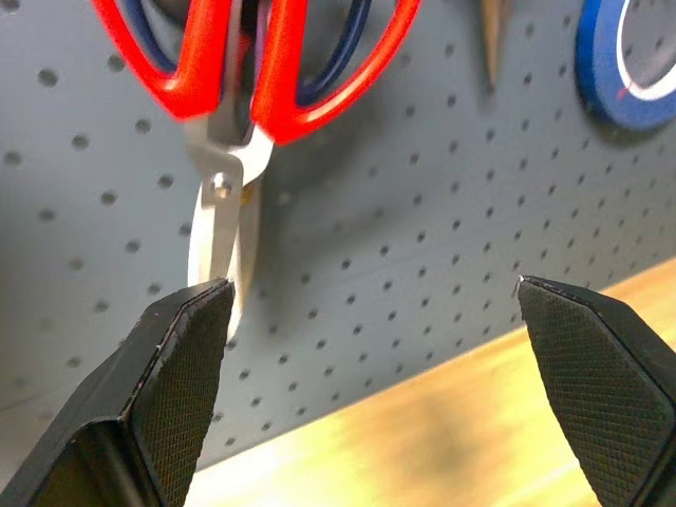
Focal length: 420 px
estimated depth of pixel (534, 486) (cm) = 22.2
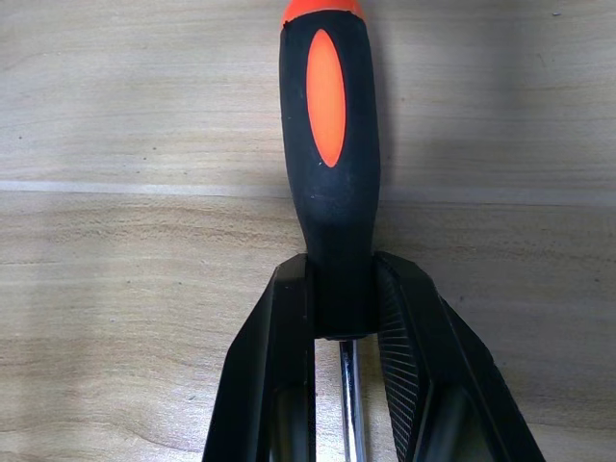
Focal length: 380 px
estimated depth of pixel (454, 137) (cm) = 10.8
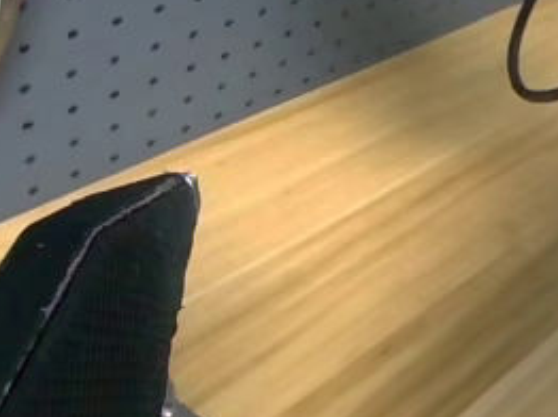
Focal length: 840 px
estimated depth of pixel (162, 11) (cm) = 43.8
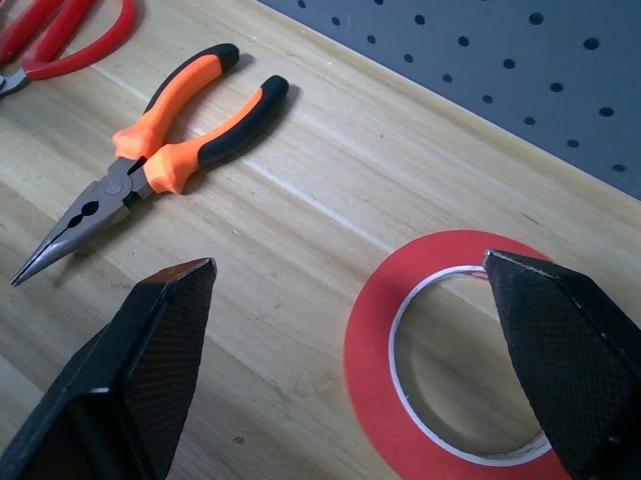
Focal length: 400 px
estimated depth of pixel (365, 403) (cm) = 16.1
